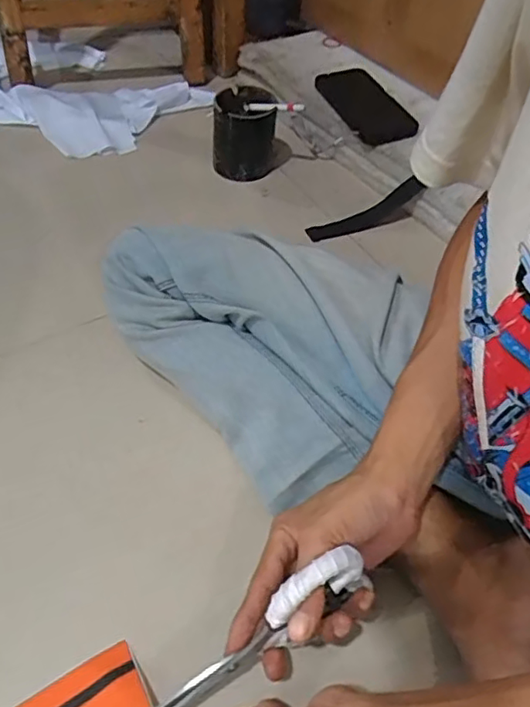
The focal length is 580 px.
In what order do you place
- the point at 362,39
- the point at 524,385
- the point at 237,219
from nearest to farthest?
the point at 524,385, the point at 237,219, the point at 362,39

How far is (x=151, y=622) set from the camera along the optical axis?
429 millimetres

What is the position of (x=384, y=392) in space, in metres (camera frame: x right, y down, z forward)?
(0.095, 0.031, 0.470)

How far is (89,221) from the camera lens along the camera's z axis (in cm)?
71.6

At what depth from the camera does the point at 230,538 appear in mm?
467

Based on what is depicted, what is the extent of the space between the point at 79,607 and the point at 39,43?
0.89 metres

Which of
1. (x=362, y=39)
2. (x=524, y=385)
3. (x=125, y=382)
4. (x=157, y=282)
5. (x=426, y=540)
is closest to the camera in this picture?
(x=524, y=385)

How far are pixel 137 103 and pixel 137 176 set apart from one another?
169mm

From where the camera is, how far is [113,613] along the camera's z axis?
16.97 inches

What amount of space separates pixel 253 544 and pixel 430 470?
0.15 meters

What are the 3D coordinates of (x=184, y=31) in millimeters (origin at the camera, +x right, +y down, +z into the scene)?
(-123, -492, 853)

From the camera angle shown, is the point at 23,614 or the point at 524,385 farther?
the point at 23,614

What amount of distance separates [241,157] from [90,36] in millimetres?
461

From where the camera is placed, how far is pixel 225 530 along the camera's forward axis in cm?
47.0

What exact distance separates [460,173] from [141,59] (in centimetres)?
77.0

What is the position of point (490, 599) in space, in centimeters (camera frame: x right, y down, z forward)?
(15.1, 16.6, 40.6)

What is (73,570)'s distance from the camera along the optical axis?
0.45 metres

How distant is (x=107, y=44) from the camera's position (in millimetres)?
1003

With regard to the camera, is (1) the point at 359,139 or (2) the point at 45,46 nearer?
(1) the point at 359,139

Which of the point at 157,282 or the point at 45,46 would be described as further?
the point at 45,46

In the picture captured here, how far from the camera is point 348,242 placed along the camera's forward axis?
719 mm

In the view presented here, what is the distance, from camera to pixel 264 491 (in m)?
0.48

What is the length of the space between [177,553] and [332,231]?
431 millimetres
